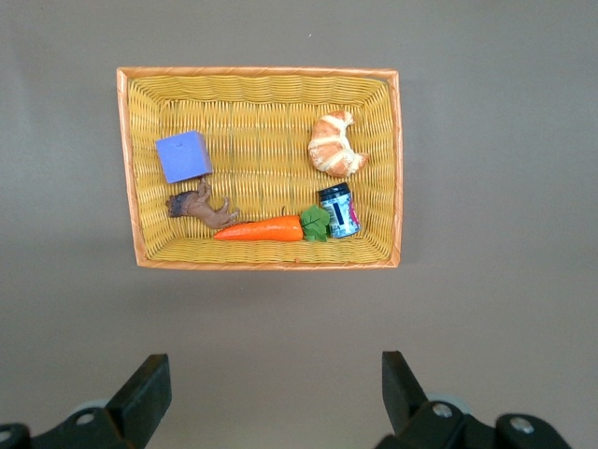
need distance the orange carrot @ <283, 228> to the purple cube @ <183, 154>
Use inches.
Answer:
Approx. 7.0 inches.
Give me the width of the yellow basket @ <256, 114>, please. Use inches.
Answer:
Approx. 15.3 inches.
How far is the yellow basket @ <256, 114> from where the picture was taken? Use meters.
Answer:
Approx. 0.554 meters.
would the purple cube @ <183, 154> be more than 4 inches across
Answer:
No.
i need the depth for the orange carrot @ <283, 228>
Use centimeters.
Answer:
Approx. 55.4 centimeters.
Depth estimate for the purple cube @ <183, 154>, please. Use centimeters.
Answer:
Approx. 50.4 centimeters.
